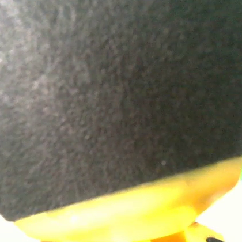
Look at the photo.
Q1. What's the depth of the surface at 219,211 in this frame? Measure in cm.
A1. 30.0 centimeters.

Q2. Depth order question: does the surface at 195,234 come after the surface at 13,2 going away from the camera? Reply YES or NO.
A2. YES.

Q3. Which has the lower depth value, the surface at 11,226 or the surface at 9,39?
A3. The surface at 9,39.

